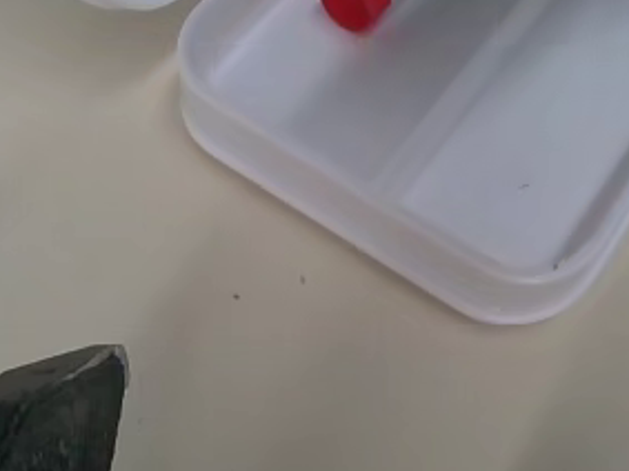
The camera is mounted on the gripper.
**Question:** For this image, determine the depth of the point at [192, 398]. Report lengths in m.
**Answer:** 0.147

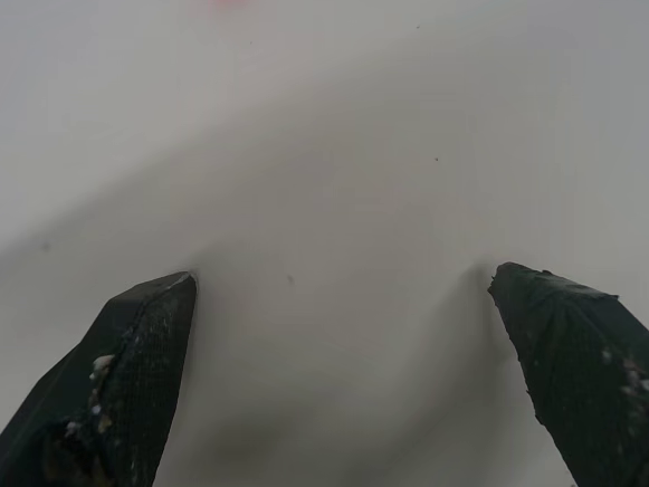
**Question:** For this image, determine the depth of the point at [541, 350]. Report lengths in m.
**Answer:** 0.081

